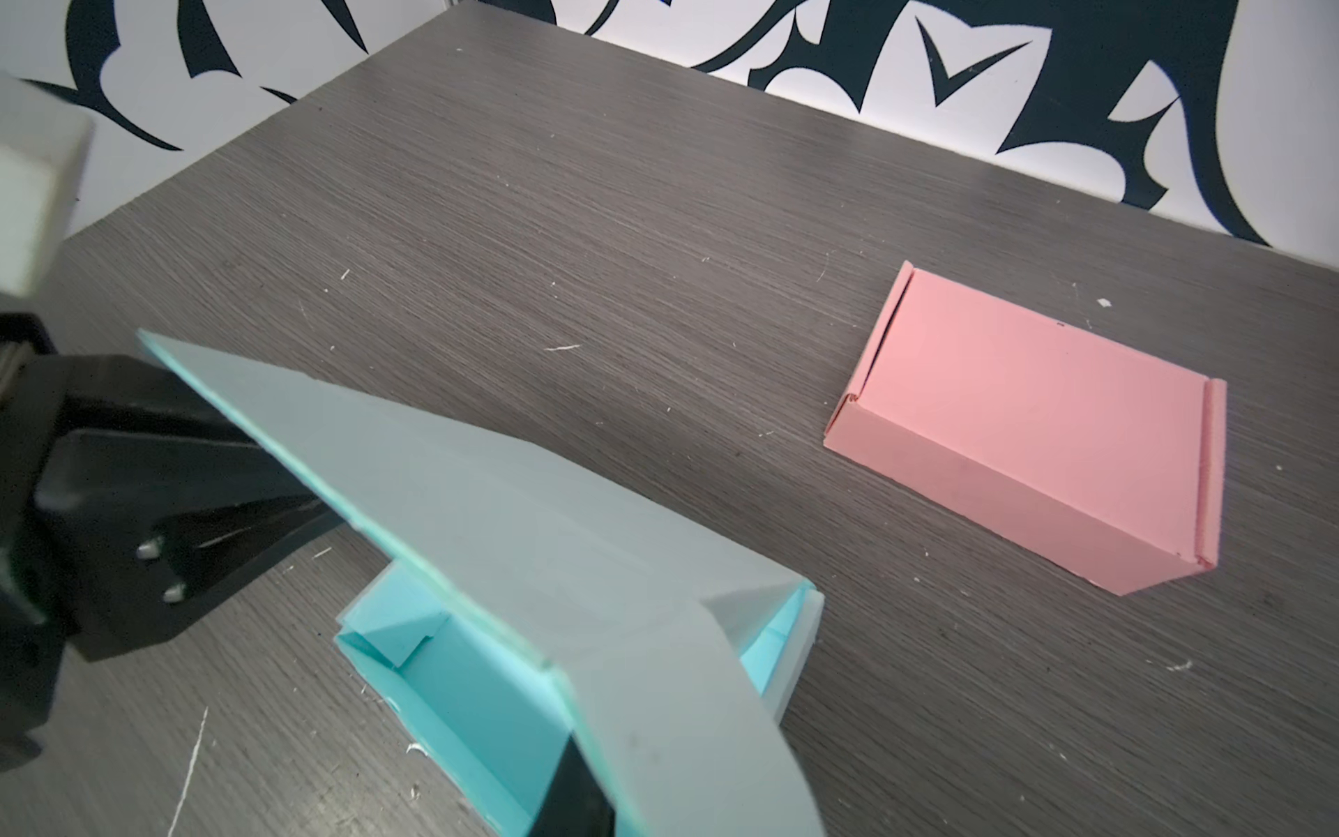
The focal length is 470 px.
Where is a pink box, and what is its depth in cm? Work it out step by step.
Pixel: (1043, 428)
Edges: (1006, 537), (1083, 330)
Size in the image = sqrt((1083 - 1006)^2 + (537 - 330)^2) = 221 px
True size: about 11.0 cm
Distance = focal length * true size / size in the image = 470 * 11.0 / 221 = 23.4 cm
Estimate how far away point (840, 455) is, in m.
0.265
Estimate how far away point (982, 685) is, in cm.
20.7
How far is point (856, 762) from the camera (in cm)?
19.6
